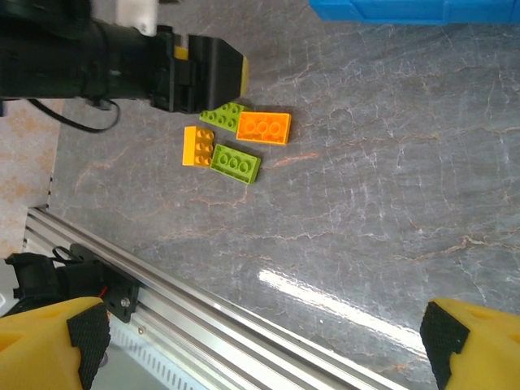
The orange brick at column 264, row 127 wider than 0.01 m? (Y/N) Y.
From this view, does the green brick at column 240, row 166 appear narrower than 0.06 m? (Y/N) Y.
